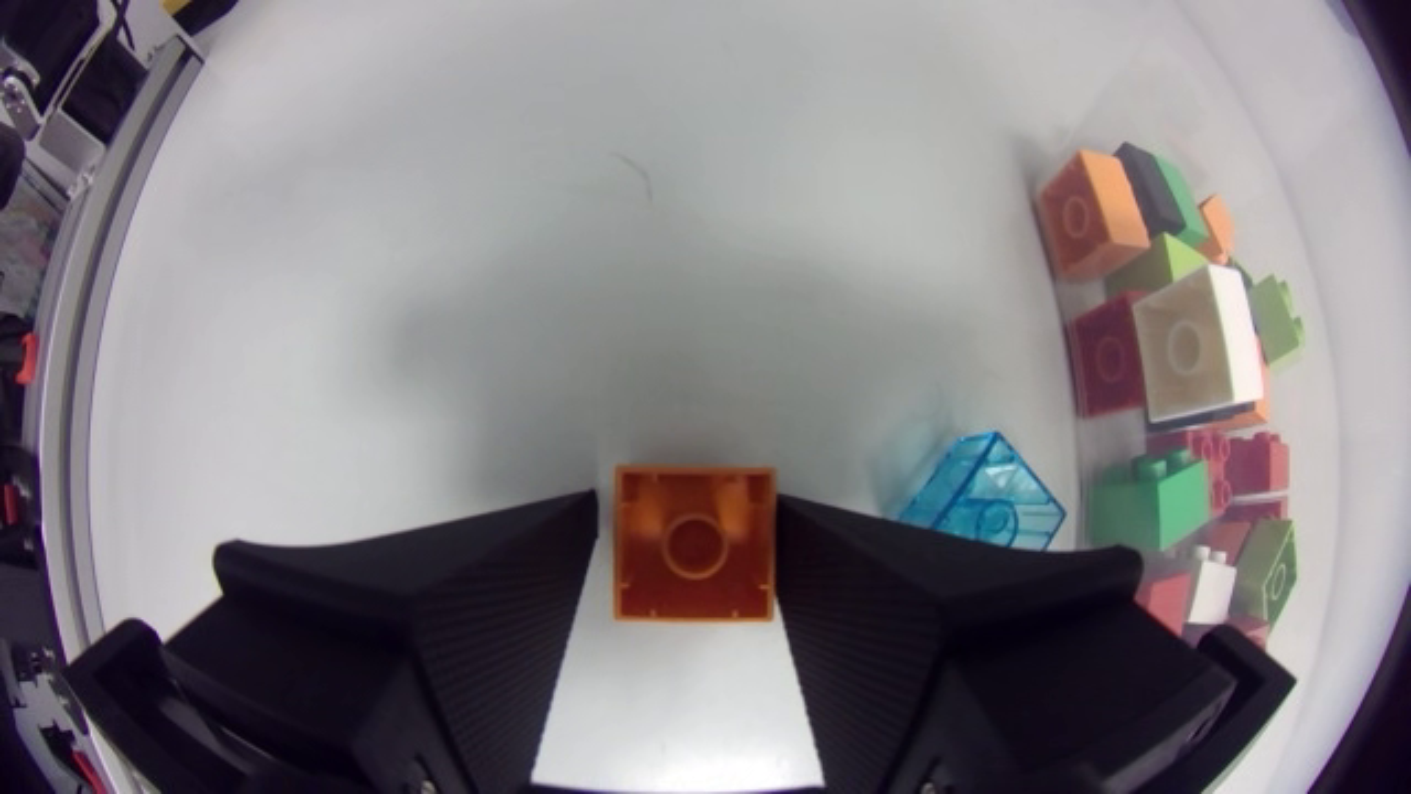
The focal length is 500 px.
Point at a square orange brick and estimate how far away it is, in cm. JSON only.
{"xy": [695, 561], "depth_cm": 11.0}
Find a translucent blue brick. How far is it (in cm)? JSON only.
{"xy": [984, 490], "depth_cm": 9.8}
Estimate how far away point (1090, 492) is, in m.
0.110
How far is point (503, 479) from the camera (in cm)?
11.7
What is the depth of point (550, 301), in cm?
12.7
